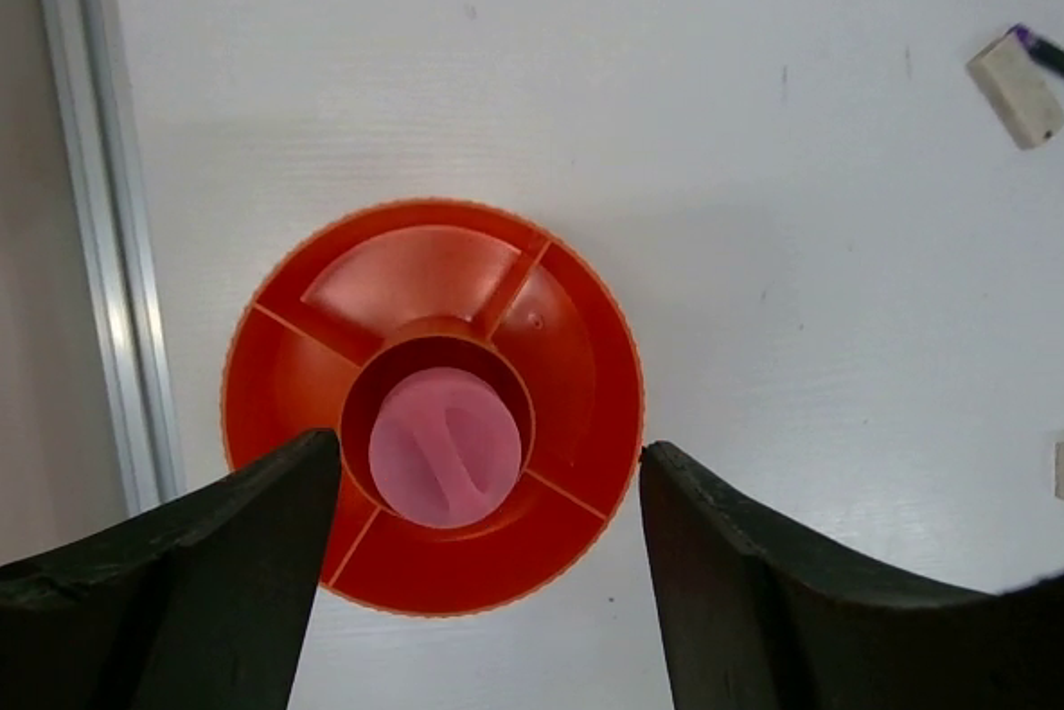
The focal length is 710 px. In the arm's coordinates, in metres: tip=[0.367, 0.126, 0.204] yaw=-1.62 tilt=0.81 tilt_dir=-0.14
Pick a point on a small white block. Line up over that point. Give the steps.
Small white block: at (1003, 71)
Where the gripper would land: (478, 425)
Offset right in the picture ≈ 0.259 m
Offset up in the picture ≈ 0.150 m
Picture right, in the arm's axes = (cos(yaw), sin(yaw)) = (cos(-1.62), sin(-1.62)) = (-0.049, -0.999)
Picture up, in the arm's axes = (-sin(yaw), cos(yaw)) = (0.999, -0.049)
Move = offset right × picture right + offset up × picture up = 0.259 × (-0.049, -0.999) + 0.150 × (0.999, -0.049) = (0.137, -0.266) m
New position = tip + move = (0.367, 0.126) + (0.137, -0.266) = (0.504, -0.140) m
Length of the move = √(0.137² + (-0.266)²) = 0.299 m
Lined up to begin with (within 0.02 m)? 0.299 ≥ 0.02, so no
